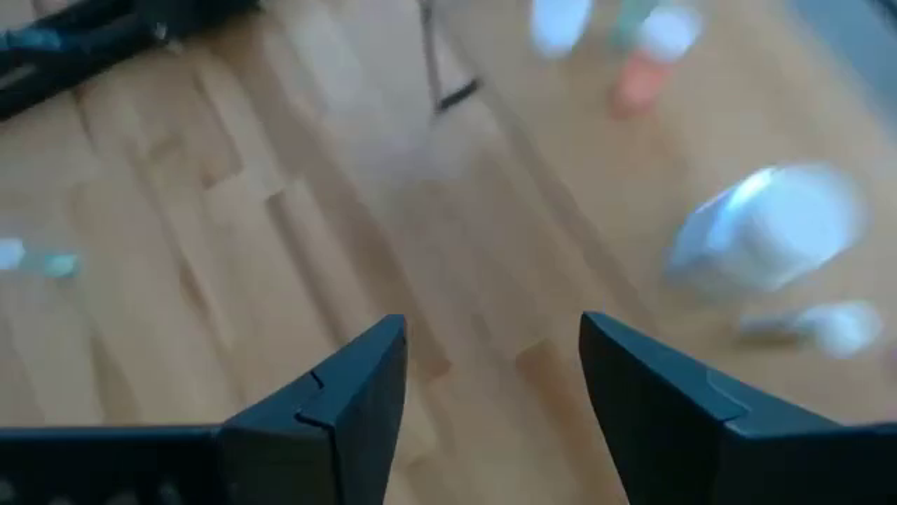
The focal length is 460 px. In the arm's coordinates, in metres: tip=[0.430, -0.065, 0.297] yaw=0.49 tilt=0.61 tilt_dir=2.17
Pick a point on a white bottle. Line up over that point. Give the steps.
White bottle: at (767, 232)
Where the gripper would land: (496, 358)
Gap right in the image ≈ 0.111 m
Gap up in the image ≈ 0.044 m
Image right, in the arm's axes = (cos(yaw), sin(yaw)) = (cos(0.49), sin(0.49)) = (0.882, 0.471)
Image up, in the arm's axes = (-sin(yaw), cos(yaw)) = (-0.471, 0.882)
Move = gap right × image right + gap up × image up = 0.111 × (0.882, 0.471) + 0.044 × (-0.471, 0.882) = (0.077, 0.091) m
Target = tip + move = (0.430, -0.065) + (0.077, 0.091) = (0.507, 0.026) m
Length of the move = √(0.077² + 0.091²) = 0.119 m
Lined up before moving (within 0.02 m)? 0.119 ≥ 0.02, so no
